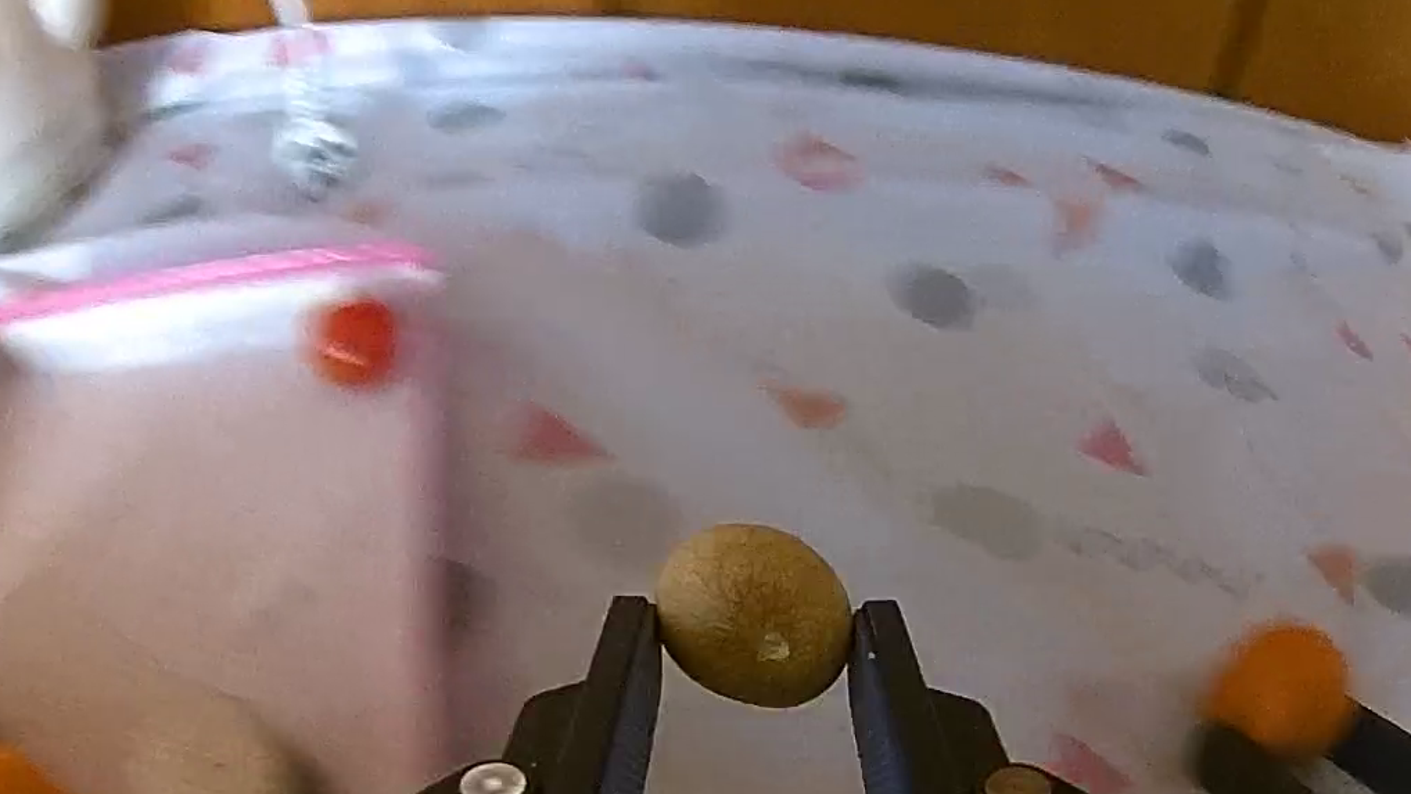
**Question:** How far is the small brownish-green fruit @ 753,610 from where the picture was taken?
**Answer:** 11.1cm

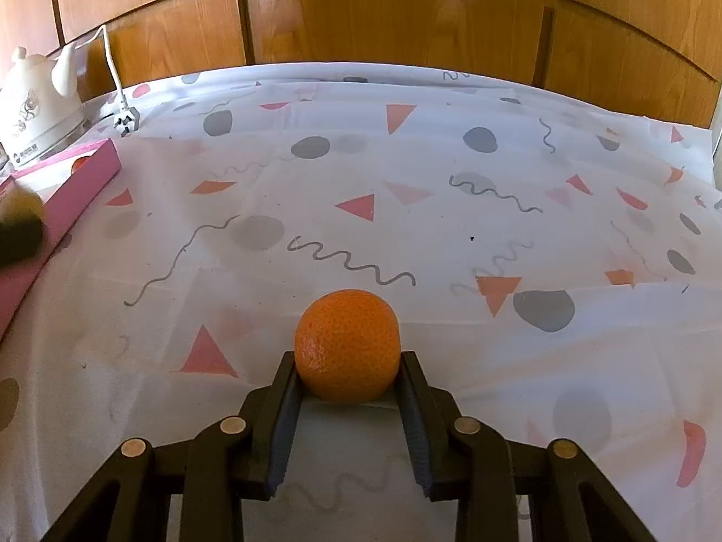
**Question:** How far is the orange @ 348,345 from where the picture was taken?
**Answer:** 9.9cm

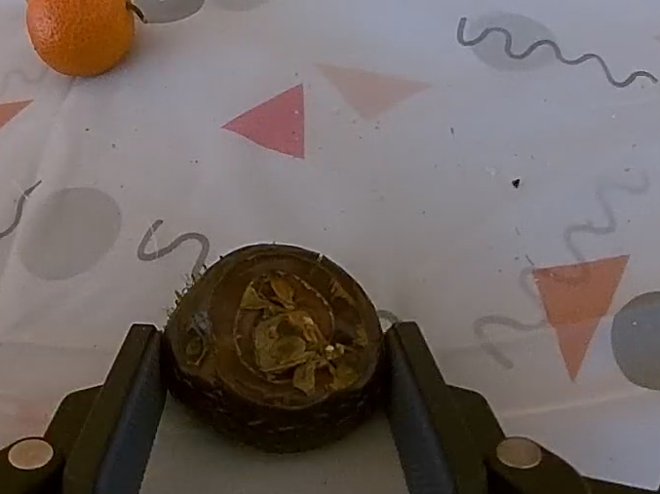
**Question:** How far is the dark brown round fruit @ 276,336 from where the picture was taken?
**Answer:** 10.8cm

